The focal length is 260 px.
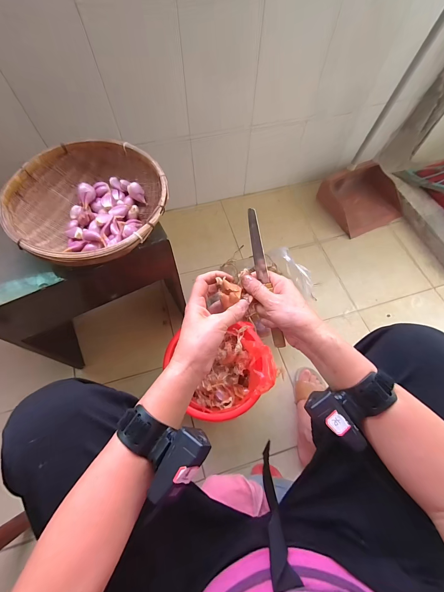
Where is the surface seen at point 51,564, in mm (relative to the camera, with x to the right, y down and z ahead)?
(-134, 212, 204)

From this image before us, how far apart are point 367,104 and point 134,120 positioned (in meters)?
0.774

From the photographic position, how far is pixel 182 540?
1.205ft

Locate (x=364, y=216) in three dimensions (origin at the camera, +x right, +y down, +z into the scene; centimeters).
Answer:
(57.2, -31.7, 103.5)

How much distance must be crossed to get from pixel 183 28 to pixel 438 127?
37.50 inches

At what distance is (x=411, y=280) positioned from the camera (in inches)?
35.55

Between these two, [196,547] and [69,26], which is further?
[69,26]

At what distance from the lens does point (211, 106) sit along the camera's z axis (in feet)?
2.464

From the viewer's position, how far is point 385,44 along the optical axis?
79.2 cm

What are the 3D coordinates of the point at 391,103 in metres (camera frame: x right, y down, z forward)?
(0.518, -0.587, 0.789)

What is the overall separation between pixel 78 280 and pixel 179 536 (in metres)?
0.710

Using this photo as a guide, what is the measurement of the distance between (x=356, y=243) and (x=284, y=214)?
0.944 feet

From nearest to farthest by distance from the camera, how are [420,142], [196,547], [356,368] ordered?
[356,368], [196,547], [420,142]

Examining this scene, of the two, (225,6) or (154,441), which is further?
(225,6)

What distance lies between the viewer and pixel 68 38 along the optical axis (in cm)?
55.0

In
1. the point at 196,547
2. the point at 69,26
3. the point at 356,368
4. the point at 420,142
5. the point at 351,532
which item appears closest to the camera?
the point at 356,368

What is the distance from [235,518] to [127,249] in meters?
0.445

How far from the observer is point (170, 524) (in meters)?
0.369

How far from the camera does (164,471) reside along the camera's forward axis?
9.84 inches

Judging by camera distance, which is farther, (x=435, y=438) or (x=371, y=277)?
(x=371, y=277)

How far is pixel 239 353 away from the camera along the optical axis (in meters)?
0.585

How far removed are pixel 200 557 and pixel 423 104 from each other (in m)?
1.431

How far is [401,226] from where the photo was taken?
99.4cm
